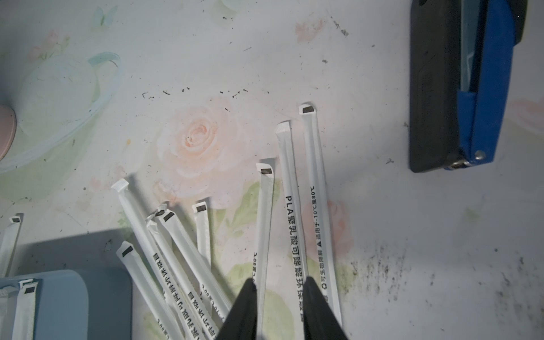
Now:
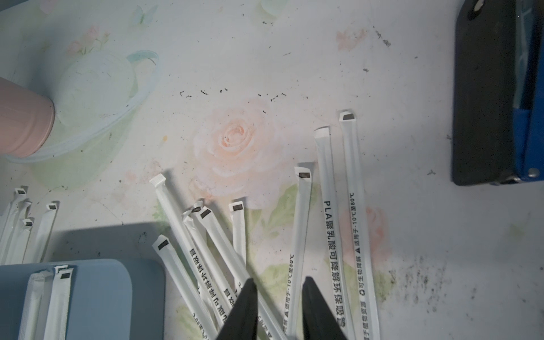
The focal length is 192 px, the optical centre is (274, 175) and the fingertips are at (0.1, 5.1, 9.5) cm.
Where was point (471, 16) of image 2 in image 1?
[422, 1]
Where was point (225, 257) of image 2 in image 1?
[188, 260]
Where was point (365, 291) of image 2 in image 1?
[327, 284]
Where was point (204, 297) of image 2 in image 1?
[169, 302]
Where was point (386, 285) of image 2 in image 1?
[348, 277]
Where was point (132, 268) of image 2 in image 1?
[93, 278]
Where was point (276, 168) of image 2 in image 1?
[239, 166]
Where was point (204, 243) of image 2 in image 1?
[168, 247]
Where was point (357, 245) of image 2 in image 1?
[318, 239]
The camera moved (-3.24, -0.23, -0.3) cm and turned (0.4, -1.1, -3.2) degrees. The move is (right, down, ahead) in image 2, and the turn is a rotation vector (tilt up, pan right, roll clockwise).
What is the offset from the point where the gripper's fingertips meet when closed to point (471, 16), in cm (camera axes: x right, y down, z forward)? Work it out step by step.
In image 1: (422, 1)
Lens distortion: small
Without the rotation = (422, 1) rotated by (-0.4, 1.1, 3.2) degrees = (437, 9)
Shift in x = 437 - 471 = -34 px
Pixels from centre = 437 - 274 = 163 px
Depth = (focal length · move right - pixels from centre · move ahead) / shift = (192 · (-3.24) - 163 · (-0.3)) / (-34) = (-622.08 - (-48.9)) / (-34) = -573.18 / (-34) = 16.9 cm
Right of the camera ≈ 17.4 cm
Down from the camera ≈ -13.2 cm
Offset = (right, down, depth) - fingertips = (17.4, -13.2, 16.9) - (0.1, 5.1, 9.5) = (17.3, -18.3, 7.4) cm
Between the fingers? no
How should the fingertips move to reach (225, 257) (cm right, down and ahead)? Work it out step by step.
In image 1: (188, 260)
Lens distortion: small
Without the rotation = (188, 260) rotated by (-0.4, 1.1, 3.2) degrees = (188, 256)
Shift in x = 188 - 225 = -37 px
Pixels from centre = 188 - 274 = -86 px
Depth = (focal length · move right - pixels from centre · move ahead) / shift = (192 · (-3.24) - (-86) · (-0.3)) / (-37) = (-622.08 - 25.8) / (-37) = -647.88 / (-37) = 17.5 cm
Right of the camera ≈ -4.5 cm
Down from the camera ≈ 6.9 cm
Offset = (right, down, depth) - fingertips = (-4.5, 6.9, 17.5) - (0.1, 5.1, 9.5) = (-4.6, 1.8, 8.0) cm
Between the fingers? no
